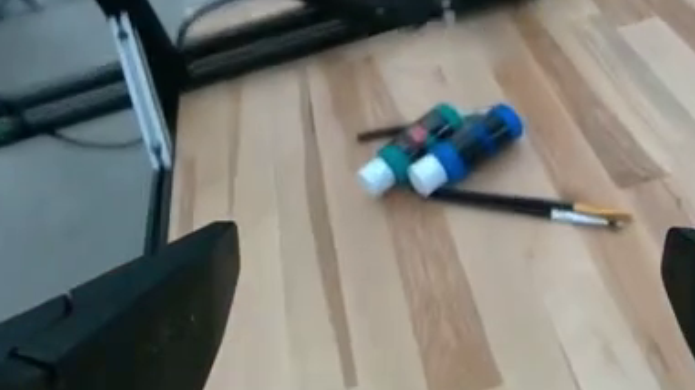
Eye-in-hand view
For this image, determine the depth of the thin dark paintbrush near (517, 205). Answer in mm. No need to be exact. Spell it out. four hundred forty-seven millimetres
Distance of pixel (334, 205) relative to the thin dark paintbrush near (517, 205) (mm)? No need to be exact. Spell it out. one hundred fifty-one millimetres
Could you estimate how far pixel (334, 205) is from the camera (mm)? No need to be exact. Spell it out. five hundred three millimetres
Which is the closer of the two, pixel (376, 79) or pixel (573, 148)? pixel (573, 148)
Find the depth of pixel (506, 153). Answer in mm. No need to be exact. Spell it out. four hundred eighty-seven millimetres
Is the camera more than 1000 millimetres away from pixel (50, 232)? yes
